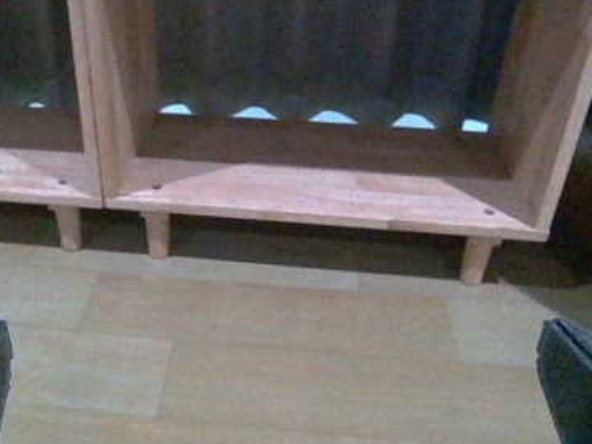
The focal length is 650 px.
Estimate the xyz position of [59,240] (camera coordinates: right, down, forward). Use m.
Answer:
(-0.363, 0.029, 0.965)

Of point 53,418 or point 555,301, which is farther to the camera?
point 555,301

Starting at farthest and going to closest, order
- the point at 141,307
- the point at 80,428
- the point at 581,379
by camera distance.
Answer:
1. the point at 141,307
2. the point at 80,428
3. the point at 581,379

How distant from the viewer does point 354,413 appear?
0.765 meters

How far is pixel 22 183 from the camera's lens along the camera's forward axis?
3.041 feet

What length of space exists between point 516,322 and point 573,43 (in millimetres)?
364

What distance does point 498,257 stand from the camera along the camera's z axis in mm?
1004

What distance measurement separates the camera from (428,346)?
0.862 meters

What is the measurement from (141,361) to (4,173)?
380 mm

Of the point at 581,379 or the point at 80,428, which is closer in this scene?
the point at 581,379

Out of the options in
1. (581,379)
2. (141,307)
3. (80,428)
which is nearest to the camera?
(581,379)

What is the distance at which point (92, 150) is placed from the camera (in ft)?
2.993

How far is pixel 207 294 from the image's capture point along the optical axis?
90.8cm

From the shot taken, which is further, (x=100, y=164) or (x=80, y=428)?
(x=100, y=164)

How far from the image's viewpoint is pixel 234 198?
37.71 inches

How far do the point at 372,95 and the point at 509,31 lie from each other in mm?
228

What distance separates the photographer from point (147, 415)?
2.426ft

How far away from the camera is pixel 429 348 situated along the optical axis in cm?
86.3

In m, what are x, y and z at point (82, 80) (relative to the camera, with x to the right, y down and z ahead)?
(-0.288, -0.191, 0.844)

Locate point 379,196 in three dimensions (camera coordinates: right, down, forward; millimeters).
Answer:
(120, -38, 979)

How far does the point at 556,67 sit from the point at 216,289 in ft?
1.750

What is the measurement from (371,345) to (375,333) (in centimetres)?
2.5

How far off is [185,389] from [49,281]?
27.3 cm
